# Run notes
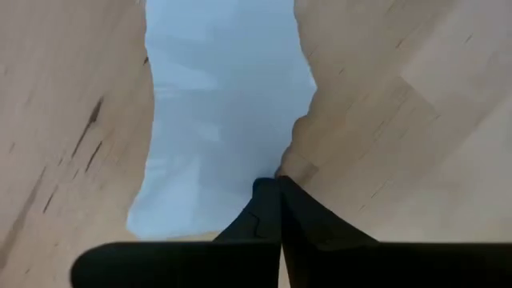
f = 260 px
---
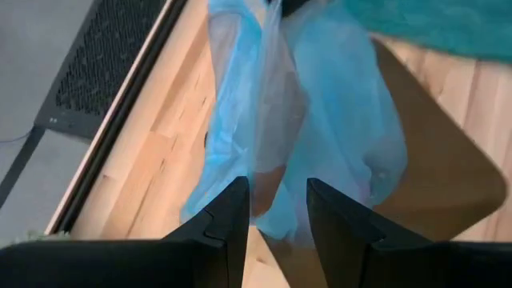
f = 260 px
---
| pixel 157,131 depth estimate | 19.0 in |
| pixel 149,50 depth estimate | 20.0 in |
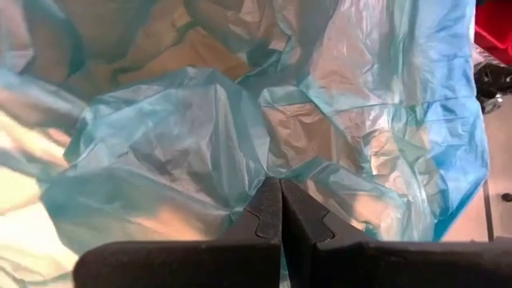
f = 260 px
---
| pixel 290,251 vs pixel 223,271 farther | pixel 290,251 |
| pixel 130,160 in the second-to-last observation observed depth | 18.5 in |
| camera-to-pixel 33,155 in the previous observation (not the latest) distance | 50.6 in |
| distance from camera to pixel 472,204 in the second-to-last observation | 8.3 in |
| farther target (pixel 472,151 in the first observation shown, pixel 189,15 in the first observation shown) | pixel 472,151 in the first observation shown |
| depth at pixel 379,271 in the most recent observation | 1.5 in |
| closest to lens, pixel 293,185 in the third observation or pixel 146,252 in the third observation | pixel 146,252 in the third observation |
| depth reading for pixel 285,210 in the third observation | 3.3 in |
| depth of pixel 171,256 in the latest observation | 1.3 in |
